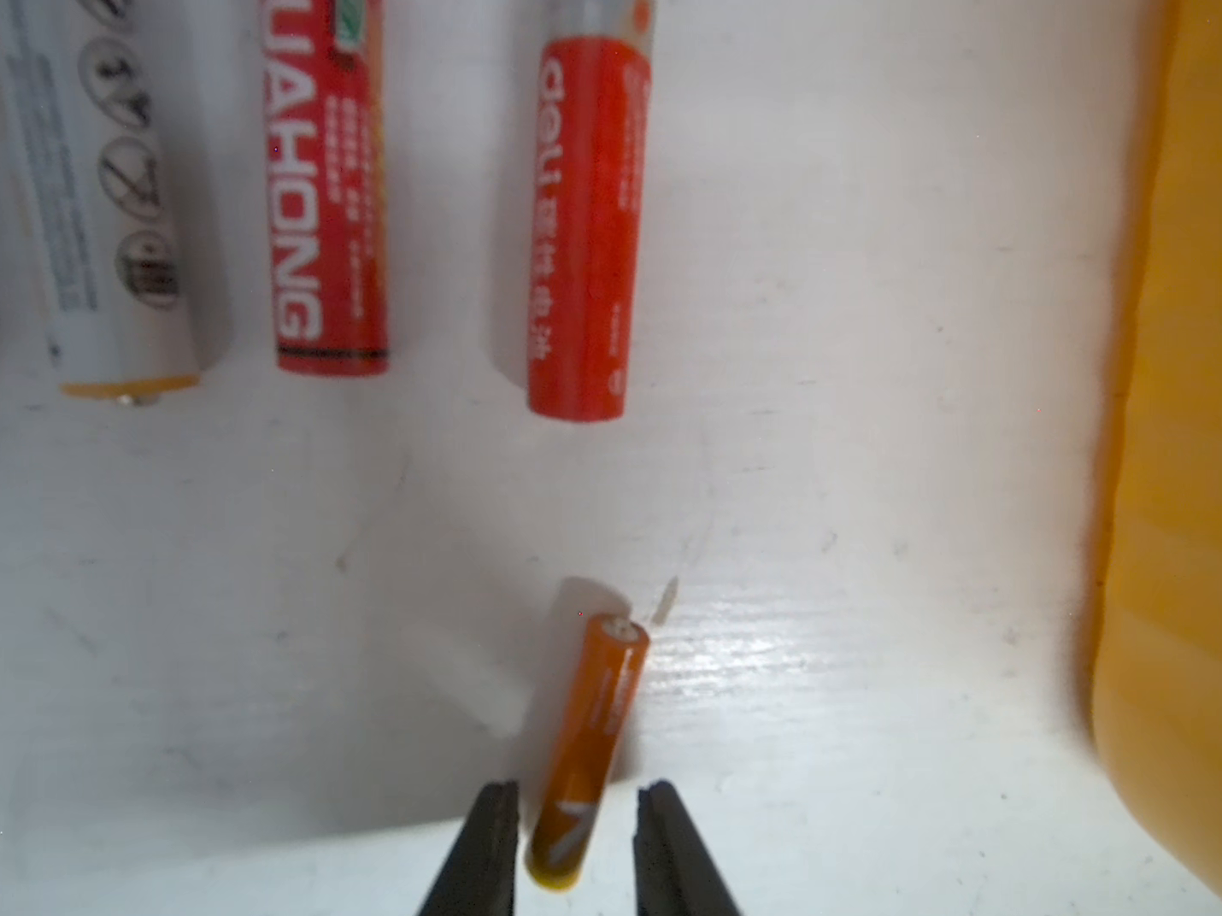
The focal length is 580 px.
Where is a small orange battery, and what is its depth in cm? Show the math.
Position in the image: (594, 715)
Edges: (549, 889), (623, 616)
Size in pixels = sqrt((623 - 549)^2 + (889 - 616)^2) = 283 px
True size ≈ 4.3 cm
Distance = focal length * true size / size in pixels = 580 * 4.3 / 283 = 8.8 cm
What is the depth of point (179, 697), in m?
0.087
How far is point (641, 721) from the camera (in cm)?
10.0
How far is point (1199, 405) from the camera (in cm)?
8.1
